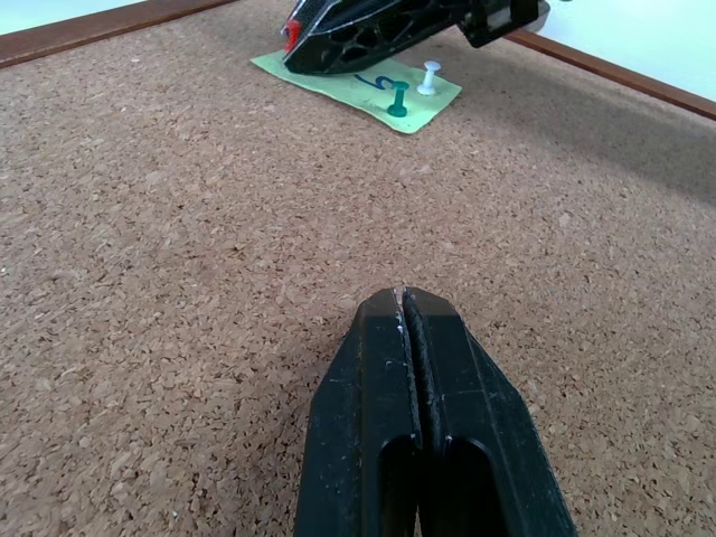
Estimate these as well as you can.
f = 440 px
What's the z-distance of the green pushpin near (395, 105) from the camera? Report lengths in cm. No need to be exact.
The distance between the lens and the green pushpin near (395, 105) is 17 cm.

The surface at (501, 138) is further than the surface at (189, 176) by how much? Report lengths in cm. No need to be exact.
The surface at (501, 138) sits deeper in the scene than the surface at (189, 176), by 4 cm.

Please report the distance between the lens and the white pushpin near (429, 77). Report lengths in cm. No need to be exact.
The estimated depth of the white pushpin near (429, 77) from the camera is 19 cm.

